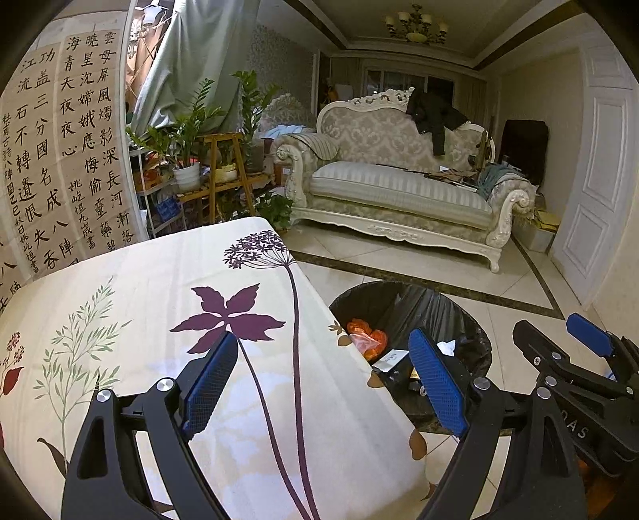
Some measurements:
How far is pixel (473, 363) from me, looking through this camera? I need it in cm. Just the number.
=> 31.2
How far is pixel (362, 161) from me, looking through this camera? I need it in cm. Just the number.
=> 194.7
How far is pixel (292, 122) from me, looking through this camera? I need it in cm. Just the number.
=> 317.5
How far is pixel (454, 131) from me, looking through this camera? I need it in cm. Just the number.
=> 165.2
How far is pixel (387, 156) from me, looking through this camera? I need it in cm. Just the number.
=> 187.4
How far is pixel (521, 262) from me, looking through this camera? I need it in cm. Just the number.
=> 163.9
